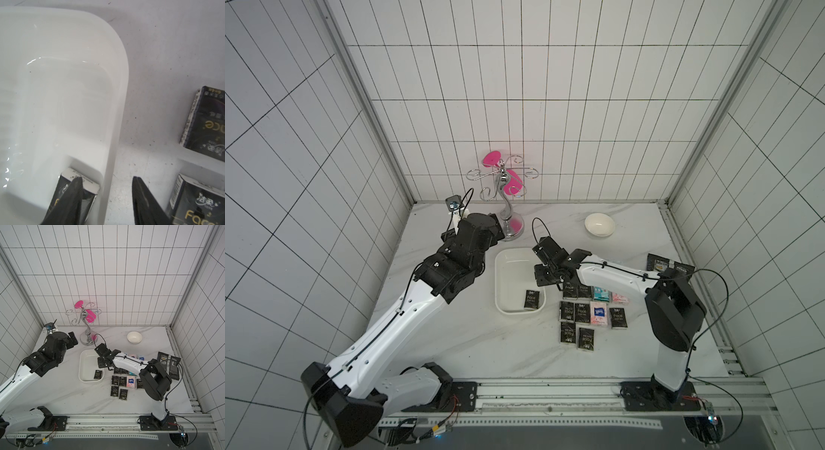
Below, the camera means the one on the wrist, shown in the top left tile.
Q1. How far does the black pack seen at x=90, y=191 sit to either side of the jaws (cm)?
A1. 2.0 cm left.

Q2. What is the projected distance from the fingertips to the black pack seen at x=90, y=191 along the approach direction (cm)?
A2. 2.6 cm.

